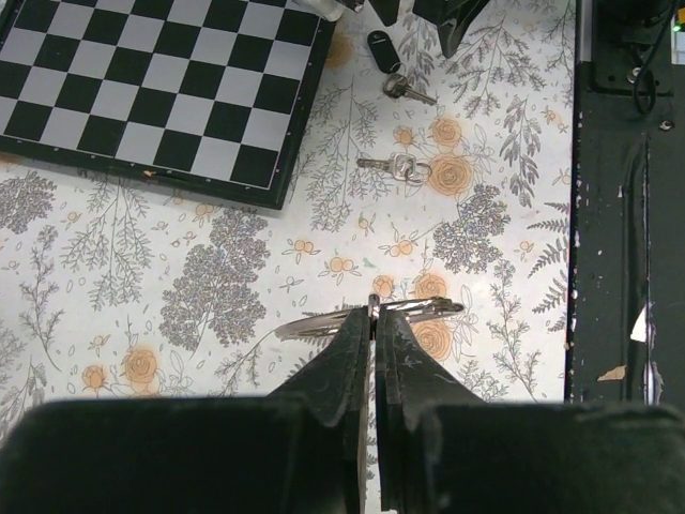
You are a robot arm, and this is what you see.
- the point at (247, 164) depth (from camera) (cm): 41
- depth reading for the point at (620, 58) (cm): 40
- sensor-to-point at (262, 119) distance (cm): 41
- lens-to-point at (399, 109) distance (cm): 42
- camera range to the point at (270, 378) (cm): 38
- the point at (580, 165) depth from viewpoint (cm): 39
